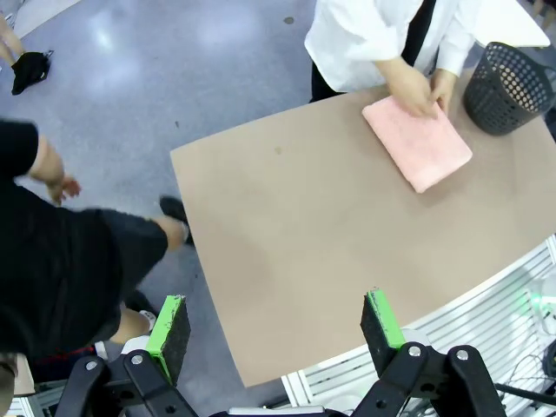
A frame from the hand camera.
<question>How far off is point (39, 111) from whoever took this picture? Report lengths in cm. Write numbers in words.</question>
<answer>One hundred eighty-eight centimetres</answer>
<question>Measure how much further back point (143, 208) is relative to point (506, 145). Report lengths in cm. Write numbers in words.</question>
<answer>Eighty-nine centimetres</answer>
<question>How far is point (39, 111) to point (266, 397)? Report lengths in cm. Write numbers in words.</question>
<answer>Two hundred fifty-four centimetres</answer>
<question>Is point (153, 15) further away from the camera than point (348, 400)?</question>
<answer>Yes</answer>
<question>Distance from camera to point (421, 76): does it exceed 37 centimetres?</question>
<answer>Yes</answer>
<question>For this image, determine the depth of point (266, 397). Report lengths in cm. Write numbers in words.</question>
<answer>One hundred forty centimetres</answer>
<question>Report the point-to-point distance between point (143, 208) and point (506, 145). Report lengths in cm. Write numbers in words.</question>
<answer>One hundred seventy centimetres</answer>
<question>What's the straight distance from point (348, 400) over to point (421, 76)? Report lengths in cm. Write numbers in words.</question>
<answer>Eighty-one centimetres</answer>
